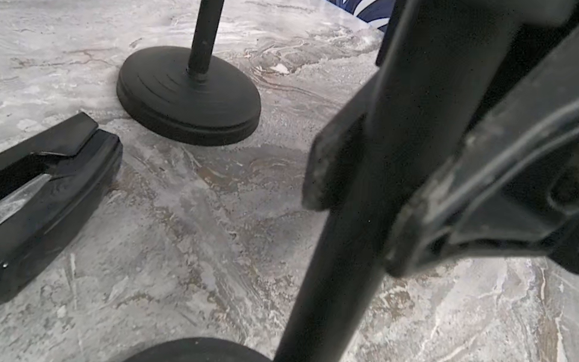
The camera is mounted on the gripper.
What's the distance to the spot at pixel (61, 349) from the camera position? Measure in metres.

Estimated at 0.163 metres.

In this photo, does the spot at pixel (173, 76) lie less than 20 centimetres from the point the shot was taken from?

No.

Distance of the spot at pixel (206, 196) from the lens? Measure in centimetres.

I'd estimate 26.0 centimetres.

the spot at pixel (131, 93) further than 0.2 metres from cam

Yes.

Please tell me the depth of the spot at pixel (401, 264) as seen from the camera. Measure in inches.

Roughly 2.8 inches from the viewpoint.

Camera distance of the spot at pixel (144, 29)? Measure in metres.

That's 0.397 metres.

